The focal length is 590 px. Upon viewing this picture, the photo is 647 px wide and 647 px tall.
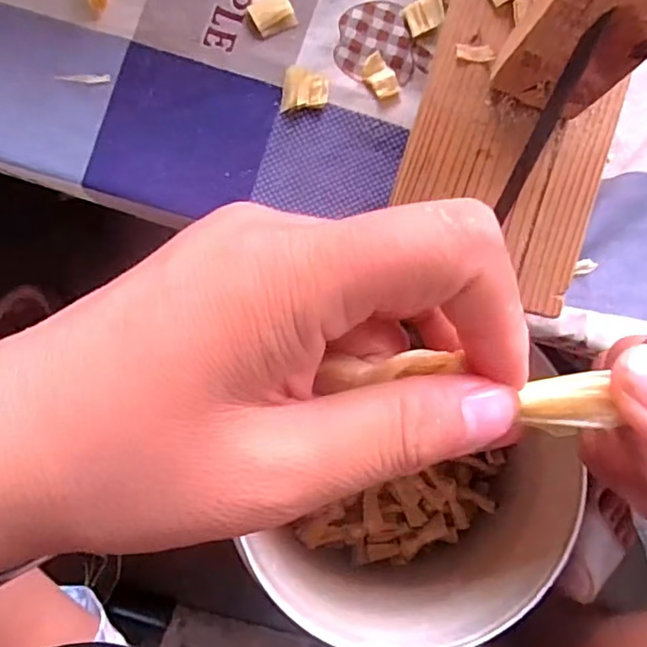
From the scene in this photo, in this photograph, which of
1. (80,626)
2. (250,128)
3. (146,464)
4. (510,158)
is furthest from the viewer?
(80,626)

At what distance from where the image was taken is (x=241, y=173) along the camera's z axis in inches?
11.30

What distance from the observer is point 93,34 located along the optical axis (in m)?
0.282

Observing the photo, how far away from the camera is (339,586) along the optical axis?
1.634 feet

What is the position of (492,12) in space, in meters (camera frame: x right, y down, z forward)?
(0.075, -0.138, 0.260)

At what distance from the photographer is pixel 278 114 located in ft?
0.949

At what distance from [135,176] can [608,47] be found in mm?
208

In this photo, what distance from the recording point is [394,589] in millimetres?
496

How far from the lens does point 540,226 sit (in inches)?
10.29

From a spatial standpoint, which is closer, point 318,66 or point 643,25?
point 643,25

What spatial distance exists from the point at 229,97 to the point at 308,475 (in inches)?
8.86

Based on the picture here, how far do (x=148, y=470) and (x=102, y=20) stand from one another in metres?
0.253

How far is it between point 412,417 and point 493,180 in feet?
0.555

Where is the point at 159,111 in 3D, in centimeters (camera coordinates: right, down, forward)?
(-8.0, -10.4, 28.6)

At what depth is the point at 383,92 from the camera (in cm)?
29.2

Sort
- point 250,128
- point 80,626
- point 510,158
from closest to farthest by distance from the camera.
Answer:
point 510,158 → point 250,128 → point 80,626

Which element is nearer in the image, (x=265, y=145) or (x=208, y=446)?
(x=208, y=446)

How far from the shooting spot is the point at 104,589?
2.092 ft

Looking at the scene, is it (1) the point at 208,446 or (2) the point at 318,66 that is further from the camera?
(2) the point at 318,66

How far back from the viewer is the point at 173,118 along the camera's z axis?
286 millimetres

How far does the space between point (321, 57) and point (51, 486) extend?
249mm

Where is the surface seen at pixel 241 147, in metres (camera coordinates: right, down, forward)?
(-0.040, -0.086, 0.288)

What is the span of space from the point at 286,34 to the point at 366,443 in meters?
0.239
